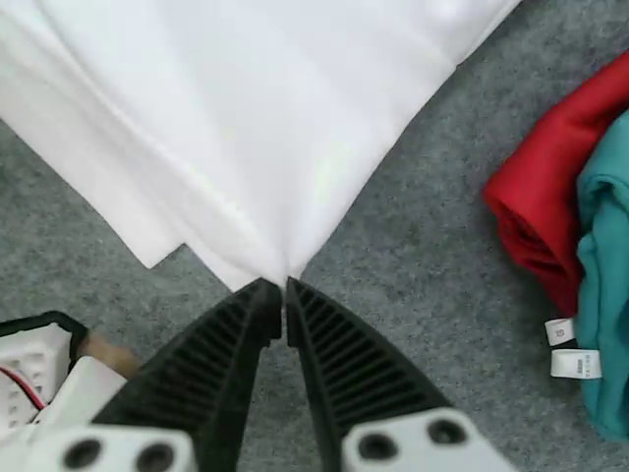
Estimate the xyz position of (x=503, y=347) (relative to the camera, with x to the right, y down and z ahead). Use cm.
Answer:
(9.4, 5.6, 21.7)

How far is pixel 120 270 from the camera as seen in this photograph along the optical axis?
0.622 feet

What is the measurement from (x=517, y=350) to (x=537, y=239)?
0.075 m

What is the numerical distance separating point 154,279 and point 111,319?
1.13 inches

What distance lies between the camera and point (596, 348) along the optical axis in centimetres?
17.6

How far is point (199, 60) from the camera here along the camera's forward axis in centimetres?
15.4

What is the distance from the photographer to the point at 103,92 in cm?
15.3

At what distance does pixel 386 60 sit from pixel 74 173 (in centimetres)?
12.4

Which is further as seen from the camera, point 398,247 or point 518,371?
point 518,371

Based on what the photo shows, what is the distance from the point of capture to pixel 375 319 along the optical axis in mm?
207

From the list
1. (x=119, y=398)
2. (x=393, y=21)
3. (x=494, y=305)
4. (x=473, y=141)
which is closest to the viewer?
(x=119, y=398)

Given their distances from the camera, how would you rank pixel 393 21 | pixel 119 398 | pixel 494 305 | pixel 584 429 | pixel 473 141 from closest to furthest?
pixel 119 398
pixel 393 21
pixel 473 141
pixel 494 305
pixel 584 429

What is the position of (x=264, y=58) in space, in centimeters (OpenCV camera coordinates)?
(-1.5, -6.0, 15.5)

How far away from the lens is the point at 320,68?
15.6 centimetres

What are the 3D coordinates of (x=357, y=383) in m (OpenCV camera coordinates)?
(0.010, 0.031, 0.090)

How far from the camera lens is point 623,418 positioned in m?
0.186

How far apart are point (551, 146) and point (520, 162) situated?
0.012 meters

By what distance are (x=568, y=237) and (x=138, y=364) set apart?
188 millimetres

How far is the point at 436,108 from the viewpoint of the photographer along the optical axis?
17.0 cm

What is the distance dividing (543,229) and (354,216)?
70 mm

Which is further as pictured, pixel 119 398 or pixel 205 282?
pixel 205 282

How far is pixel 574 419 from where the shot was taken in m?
0.238

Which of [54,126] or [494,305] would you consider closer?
[54,126]
